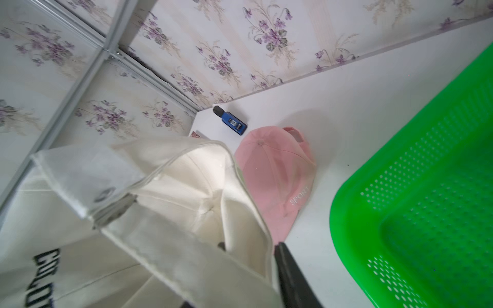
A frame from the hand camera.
<question>camera to the pink cap at (275,171) distance pls</question>
<answer>12.3 inches.</answer>
<question>camera to the green basket at (427,186) distance pls</question>
<answer>9.3 inches.</answer>
<question>Identify whether the pink cap at (275,171) is left or right of the gripper in the image.</question>
<answer>Right.</answer>
<question>what sideways move puts the gripper in line with the green basket at (427,186)?</question>
<answer>Right by 9.6 inches.</answer>
